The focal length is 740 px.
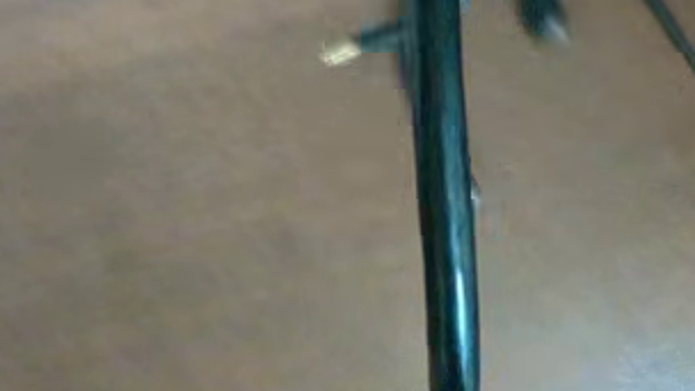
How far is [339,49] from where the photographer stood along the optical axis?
39.4cm

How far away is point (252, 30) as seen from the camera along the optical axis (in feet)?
1.299

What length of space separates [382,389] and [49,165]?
0.197 meters

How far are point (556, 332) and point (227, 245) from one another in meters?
0.172

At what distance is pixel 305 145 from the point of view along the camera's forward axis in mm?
388

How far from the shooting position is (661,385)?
1.214 ft

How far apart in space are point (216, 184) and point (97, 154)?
0.059 meters

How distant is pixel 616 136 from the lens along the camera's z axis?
386 millimetres

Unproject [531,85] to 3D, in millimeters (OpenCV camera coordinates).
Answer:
(100, -59, 390)

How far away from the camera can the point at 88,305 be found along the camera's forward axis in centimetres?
38.1

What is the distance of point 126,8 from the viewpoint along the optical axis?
39.8 centimetres

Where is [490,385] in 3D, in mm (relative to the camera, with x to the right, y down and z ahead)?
(73, 96, 371)

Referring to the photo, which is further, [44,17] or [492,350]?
[44,17]

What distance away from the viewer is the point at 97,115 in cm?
39.2

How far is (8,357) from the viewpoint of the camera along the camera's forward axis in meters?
0.378

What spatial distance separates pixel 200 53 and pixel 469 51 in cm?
14.0

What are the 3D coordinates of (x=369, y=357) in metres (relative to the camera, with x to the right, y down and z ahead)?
(0.012, 0.080, 0.375)

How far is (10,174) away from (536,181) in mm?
261

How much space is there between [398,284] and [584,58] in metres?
0.159
